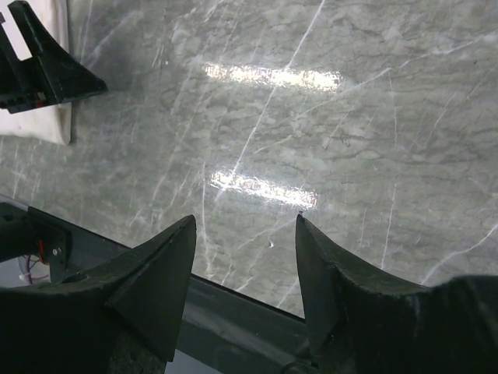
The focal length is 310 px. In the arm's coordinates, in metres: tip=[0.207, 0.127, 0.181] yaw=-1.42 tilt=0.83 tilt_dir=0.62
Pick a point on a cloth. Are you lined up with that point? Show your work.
Cloth: at (47, 124)
Spot straight below the gripper: (329, 179)
Error right in the image ~ -0.404 m
Error up in the image ~ 0.060 m
Image right, in the arm's axes = (cos(yaw), sin(yaw)) = (cos(-1.42), sin(-1.42)) = (0.150, -0.989)
Image up, in the arm's axes = (-sin(yaw), cos(yaw)) = (0.989, 0.150)
Move = error right * image right + error up * image up = -0.404 * (0.150, -0.989) + 0.060 * (0.989, 0.150) = (-0.001, 0.409) m
Target = tip + move = (0.207, 0.127) + (-0.001, 0.409) = (0.206, 0.536) m
Distance to move = sqrt((-0.001)**2 + 0.409**2) = 0.409 m
Lined up (within 0.02 m)? 0.409 >= 0.02, so no
